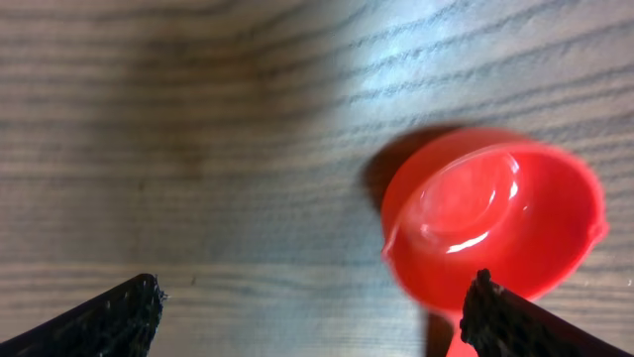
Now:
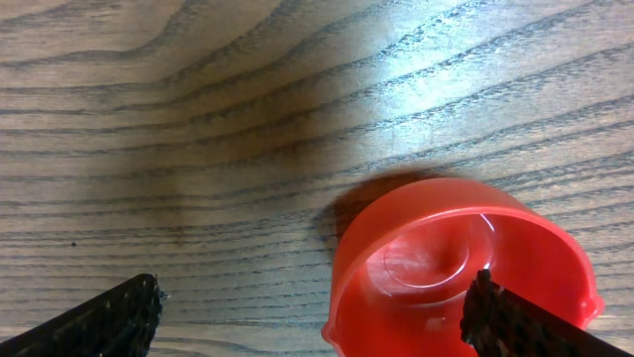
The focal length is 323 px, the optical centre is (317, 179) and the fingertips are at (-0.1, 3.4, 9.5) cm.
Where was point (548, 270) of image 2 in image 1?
[563, 202]
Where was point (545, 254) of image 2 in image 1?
[562, 186]
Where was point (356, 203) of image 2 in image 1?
[397, 154]
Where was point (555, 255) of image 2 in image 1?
[571, 187]
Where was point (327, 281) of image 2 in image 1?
[370, 222]
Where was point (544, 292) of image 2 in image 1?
[558, 222]
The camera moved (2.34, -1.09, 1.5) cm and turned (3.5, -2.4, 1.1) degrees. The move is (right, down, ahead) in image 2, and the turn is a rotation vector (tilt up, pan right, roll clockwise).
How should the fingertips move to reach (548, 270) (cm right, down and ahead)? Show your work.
In image 1: (563, 202)
Lens distortion: small
With the camera's turn undone = (563, 202) rotated by (-3.5, 2.4, -1.1) degrees = (587, 218)
Disparity in y = 218 − 270 = -52 px
Pixels from centre = 218 − 179 = 39 px
Depth = (focal length × move down − pixels from centre × move ahead) ÷ disparity = (323 × (-1.09) − 39 × 1.5) ÷ (-52) = (-352.07 − 58.5) ÷ (-52) = -410.57 ÷ (-52) = 7.9 cm
Right of the camera = (x − centre x) × depth ÷ focal length = (548 − 317) × 7.9 ÷ 323 = 5.6 cm
Down from the camera = (y − centre y) × depth ÷ focal length = (270 − 179) × 7.9 ÷ 323 = 2.2 cm
From the fingertips = (right, down, depth) − fingertips = (5.6, 2.2, 7.9) − (-0.1, 3.4, 9.5) = (5.7, -1.2, -1.6) cm
Would closing now pinch that exact spot? no
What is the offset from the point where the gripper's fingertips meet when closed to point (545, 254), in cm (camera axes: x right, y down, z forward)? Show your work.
In image 1: (562, 186)
Lens distortion: small
With the camera's turn undone = (562, 186) rotated by (-3.5, 2.4, -1.1) degrees = (585, 201)
Disparity in y = 201 − 254 = -53 px
Pixels from centre = 201 − 179 = 22 px
Depth = (focal length × move down − pixels from centre × move ahead) ÷ disparity = (323 × (-1.09) − 22 × 1.5) ÷ (-53) = (-352.07 − 33) ÷ (-53) = -385.07 ÷ (-53) = 7.3 cm
Right of the camera = (x − centre x) × depth ÷ focal length = (545 − 317) × 7.3 ÷ 323 = 5.2 cm
Down from the camera = (y − centre y) × depth ÷ focal length = (254 − 179) × 7.3 ÷ 323 = 1.7 cm
From the fingertips = (right, down, depth) − fingertips = (5.2, 1.7, 7.3) − (-0.1, 3.4, 9.5) = (5.3, -1.7, -2.2) cm
Would closing now pinch that exact spot? no
